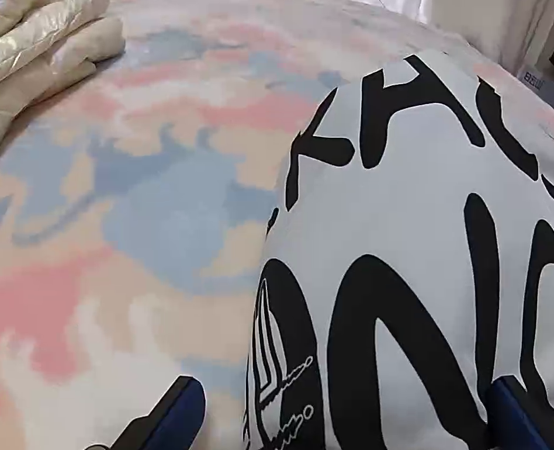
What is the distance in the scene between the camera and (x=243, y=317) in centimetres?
14.6

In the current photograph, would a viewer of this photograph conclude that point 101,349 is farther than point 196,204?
No

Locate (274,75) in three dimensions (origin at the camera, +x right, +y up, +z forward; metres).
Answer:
(-0.007, 0.162, 0.366)

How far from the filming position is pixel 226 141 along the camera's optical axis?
0.827 feet

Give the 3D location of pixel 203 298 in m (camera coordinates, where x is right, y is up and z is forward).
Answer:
(-0.033, -0.031, 0.151)

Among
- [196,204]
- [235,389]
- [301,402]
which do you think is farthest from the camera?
[196,204]

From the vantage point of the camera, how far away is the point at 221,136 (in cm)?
25.6

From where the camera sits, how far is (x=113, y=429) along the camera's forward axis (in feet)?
0.335

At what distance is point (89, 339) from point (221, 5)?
28.29 inches

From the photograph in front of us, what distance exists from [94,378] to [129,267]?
56 mm

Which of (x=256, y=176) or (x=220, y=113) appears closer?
(x=256, y=176)

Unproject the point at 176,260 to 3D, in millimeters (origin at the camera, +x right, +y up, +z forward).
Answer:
(-48, -16, 166)

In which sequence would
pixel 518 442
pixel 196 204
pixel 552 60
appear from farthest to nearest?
pixel 552 60 > pixel 196 204 > pixel 518 442

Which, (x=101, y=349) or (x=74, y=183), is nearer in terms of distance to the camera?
(x=101, y=349)

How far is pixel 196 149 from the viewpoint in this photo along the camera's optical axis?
239 mm

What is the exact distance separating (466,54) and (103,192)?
79.5cm

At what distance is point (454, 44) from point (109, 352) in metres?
0.923

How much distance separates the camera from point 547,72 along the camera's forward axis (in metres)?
0.852

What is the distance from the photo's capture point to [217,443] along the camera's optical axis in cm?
10.7

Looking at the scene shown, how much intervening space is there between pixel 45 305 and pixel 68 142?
0.487ft

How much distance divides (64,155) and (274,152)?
0.503 ft

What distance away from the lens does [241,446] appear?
107 millimetres

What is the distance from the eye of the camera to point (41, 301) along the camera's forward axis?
0.450 ft
